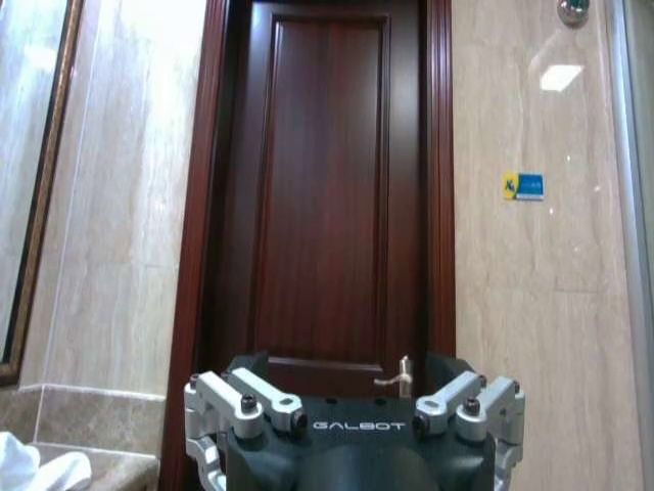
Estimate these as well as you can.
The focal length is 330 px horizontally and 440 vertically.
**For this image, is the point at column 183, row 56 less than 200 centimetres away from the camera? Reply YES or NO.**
YES.

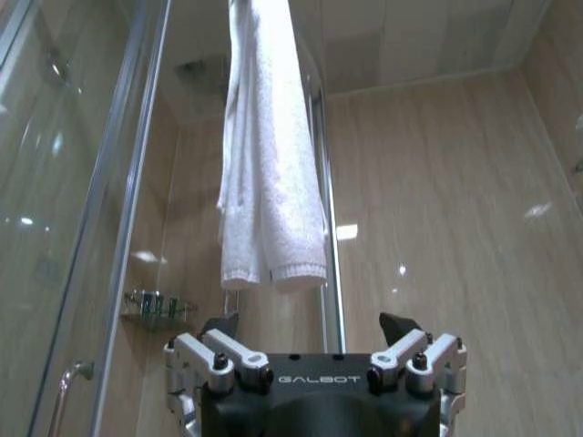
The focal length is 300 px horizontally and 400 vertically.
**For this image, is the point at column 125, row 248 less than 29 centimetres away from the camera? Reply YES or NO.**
NO.

